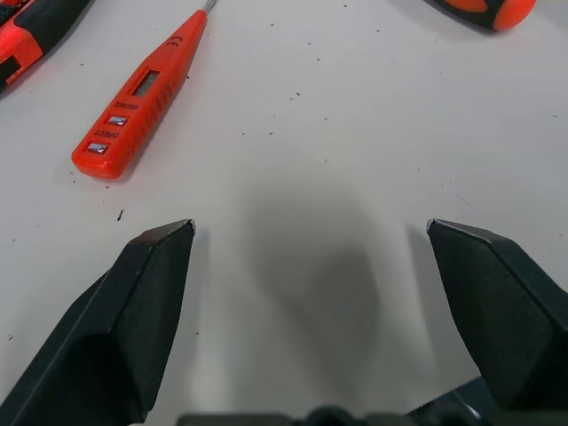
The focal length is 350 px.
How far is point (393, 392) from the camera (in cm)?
9.6
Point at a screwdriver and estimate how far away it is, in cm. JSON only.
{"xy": [130, 119], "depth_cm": 12.9}
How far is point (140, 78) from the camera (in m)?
0.141
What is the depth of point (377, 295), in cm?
10.7
